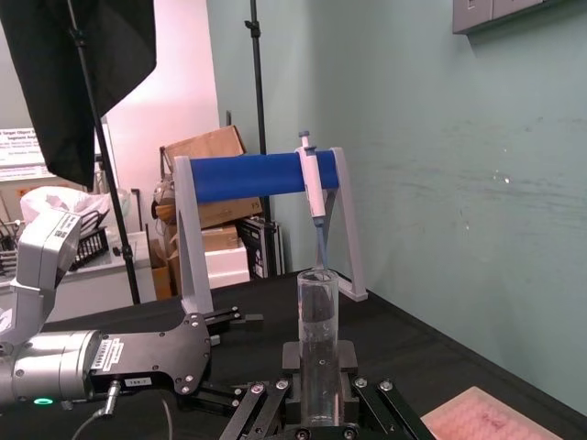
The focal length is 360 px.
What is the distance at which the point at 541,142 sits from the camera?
0.641 m

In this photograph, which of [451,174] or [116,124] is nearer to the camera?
[451,174]

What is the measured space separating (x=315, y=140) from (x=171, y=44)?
5.479 ft

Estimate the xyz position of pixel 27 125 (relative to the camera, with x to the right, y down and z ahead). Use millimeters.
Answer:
(-1765, -662, 2346)

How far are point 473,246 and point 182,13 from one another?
8.209ft

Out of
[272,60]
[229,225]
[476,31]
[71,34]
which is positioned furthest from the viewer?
[229,225]

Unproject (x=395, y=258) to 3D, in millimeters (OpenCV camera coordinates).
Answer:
(289, 95, 1060)

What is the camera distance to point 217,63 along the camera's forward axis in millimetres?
2437

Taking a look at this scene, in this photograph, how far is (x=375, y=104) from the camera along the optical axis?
1.032 meters

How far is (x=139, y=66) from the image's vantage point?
1091 mm

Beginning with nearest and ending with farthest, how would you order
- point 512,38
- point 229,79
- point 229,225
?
point 512,38, point 229,225, point 229,79

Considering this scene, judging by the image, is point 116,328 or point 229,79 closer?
point 116,328

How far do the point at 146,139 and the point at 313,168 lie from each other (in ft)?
7.282

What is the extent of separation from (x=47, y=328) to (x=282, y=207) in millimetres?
1271

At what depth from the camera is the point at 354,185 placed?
1192mm

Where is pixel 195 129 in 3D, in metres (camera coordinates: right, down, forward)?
(-0.730, -0.694, 2.598)

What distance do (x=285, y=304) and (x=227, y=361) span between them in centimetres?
18.4

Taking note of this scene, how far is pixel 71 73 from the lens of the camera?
0.989 metres

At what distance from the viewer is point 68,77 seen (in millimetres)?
979

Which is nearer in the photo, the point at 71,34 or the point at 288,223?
the point at 71,34

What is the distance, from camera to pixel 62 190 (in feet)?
4.401

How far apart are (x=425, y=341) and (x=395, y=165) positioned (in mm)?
585

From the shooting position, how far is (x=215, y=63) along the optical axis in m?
2.506
